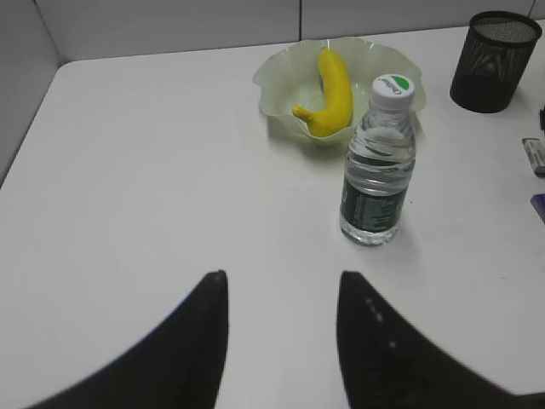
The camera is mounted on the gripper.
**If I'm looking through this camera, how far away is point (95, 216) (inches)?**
18.0 inches.

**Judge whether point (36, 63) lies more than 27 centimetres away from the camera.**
Yes.

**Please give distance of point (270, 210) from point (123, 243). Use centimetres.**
15.6 centimetres.

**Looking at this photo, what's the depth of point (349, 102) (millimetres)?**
523 millimetres.

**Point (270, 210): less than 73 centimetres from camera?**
Yes.

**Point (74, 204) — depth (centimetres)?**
47.1 centimetres.

